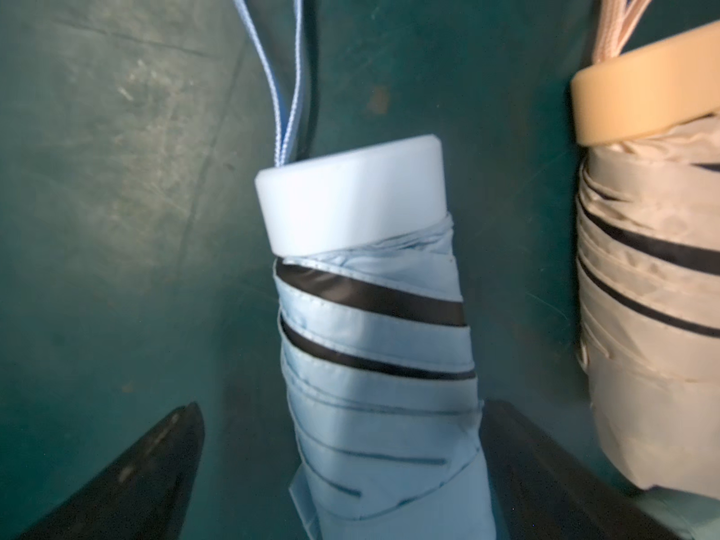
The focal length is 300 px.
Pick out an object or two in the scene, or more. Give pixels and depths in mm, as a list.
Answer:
- light blue umbrella (374, 355): 84 mm

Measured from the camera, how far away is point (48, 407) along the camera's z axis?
0.103m

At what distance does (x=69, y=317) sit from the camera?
3.82 inches

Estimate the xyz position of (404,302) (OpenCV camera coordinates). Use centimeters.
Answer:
(1.2, 0.8, 8.4)

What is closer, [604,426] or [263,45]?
[263,45]

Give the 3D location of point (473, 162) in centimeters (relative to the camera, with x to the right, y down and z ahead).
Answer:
(4.2, -3.8, 11.7)

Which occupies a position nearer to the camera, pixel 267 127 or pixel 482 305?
pixel 267 127

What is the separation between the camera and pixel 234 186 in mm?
99

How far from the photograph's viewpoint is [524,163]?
0.122m

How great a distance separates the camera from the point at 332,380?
0.276 ft

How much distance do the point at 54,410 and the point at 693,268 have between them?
0.232 m

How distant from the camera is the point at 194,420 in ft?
0.303

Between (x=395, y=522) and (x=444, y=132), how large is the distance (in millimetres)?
118

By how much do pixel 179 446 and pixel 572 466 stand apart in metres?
0.099

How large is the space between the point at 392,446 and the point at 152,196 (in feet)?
0.341

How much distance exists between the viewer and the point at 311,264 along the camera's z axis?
0.264 ft

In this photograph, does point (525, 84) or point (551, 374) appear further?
point (551, 374)

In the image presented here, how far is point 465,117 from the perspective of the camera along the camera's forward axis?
111 mm
